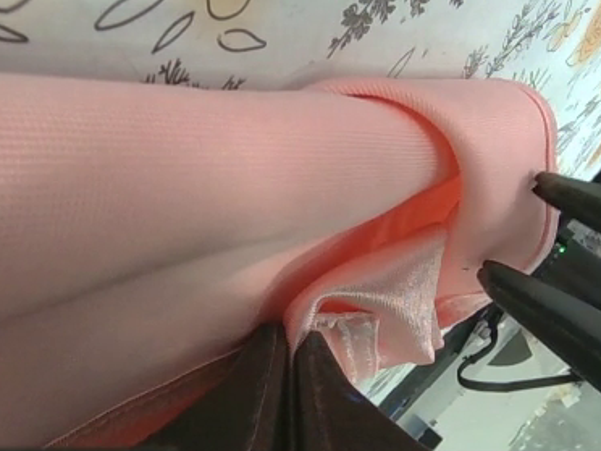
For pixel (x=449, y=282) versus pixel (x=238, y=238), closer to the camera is pixel (x=238, y=238).
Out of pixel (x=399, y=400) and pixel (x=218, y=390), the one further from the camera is pixel (x=399, y=400).
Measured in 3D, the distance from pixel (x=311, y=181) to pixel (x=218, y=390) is 37 mm.
